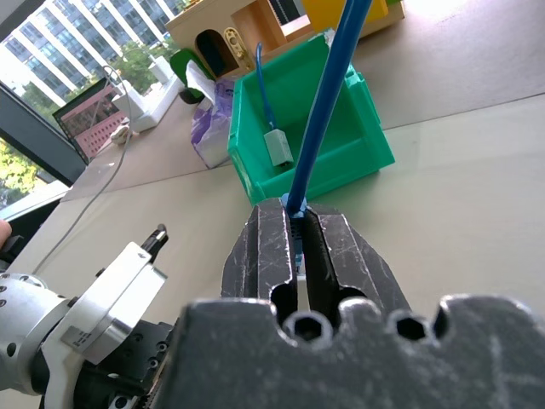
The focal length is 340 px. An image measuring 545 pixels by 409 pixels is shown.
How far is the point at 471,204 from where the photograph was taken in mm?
239

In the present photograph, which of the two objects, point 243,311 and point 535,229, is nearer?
point 243,311

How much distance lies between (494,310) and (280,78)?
0.368 m

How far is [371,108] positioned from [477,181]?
0.095m

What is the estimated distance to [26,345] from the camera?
0.596ft

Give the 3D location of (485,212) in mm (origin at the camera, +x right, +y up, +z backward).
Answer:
(150, -6, -229)

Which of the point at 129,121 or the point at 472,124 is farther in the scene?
the point at 129,121

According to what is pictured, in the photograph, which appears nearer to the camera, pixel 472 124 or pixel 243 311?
pixel 243 311

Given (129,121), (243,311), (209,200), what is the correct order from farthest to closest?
(129,121)
(209,200)
(243,311)

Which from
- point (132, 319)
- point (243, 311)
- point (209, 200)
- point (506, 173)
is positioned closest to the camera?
point (243, 311)

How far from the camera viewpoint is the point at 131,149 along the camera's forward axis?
716 millimetres

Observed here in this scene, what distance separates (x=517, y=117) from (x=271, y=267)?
0.290 metres

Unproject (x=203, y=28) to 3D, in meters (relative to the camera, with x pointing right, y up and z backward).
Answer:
(-0.096, 0.266, -0.506)

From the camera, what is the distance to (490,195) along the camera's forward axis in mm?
236

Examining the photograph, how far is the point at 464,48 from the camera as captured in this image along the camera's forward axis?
0.348 meters

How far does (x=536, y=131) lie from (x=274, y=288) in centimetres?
28.0

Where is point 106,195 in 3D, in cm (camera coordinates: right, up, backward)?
(-29.2, 1.6, -61.1)

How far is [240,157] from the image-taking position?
0.960 feet

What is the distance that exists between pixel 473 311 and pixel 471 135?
27.3 cm

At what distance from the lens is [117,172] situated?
26.15 inches

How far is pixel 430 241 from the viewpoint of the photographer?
0.774ft

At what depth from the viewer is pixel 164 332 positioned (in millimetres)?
222

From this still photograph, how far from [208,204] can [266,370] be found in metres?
0.372
